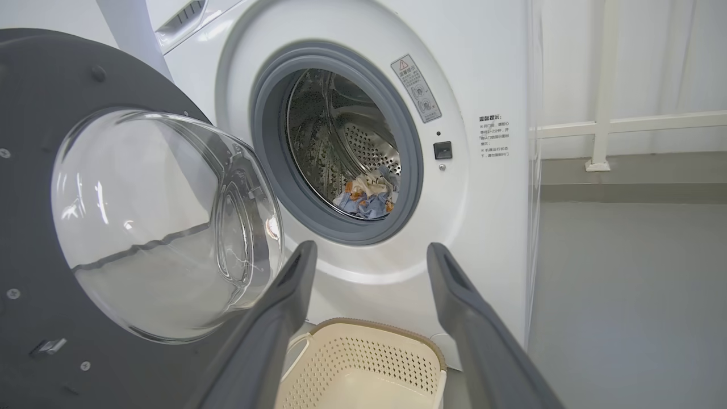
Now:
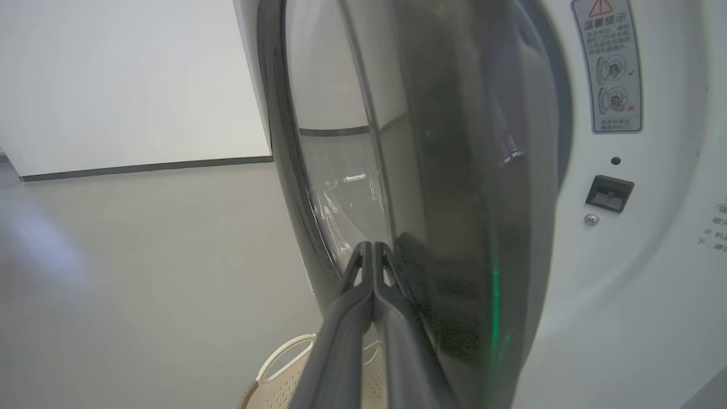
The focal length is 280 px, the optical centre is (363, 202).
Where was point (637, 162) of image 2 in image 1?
[447, 130]
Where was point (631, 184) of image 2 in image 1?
[449, 142]
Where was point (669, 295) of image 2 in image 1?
[486, 188]
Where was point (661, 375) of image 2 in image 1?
[507, 235]
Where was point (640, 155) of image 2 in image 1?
[446, 127]
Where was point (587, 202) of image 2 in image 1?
[436, 158]
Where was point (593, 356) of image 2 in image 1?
[475, 243]
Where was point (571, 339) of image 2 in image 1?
[462, 239]
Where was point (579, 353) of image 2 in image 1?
[469, 245]
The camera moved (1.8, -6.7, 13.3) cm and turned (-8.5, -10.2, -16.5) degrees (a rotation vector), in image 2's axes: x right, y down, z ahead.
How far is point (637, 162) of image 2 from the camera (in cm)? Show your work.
Same point in image 1: (447, 130)
Lens distortion: too large to triangulate
Depth by eye ≈ 15.8 cm
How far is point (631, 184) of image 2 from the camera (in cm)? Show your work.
Same point in image 1: (449, 142)
Lens distortion: too large to triangulate
Depth by eye ≈ 16.4 cm
